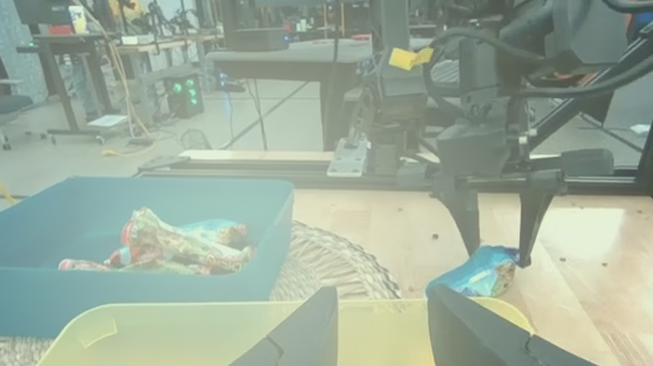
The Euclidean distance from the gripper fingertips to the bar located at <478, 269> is 9.8 inches.
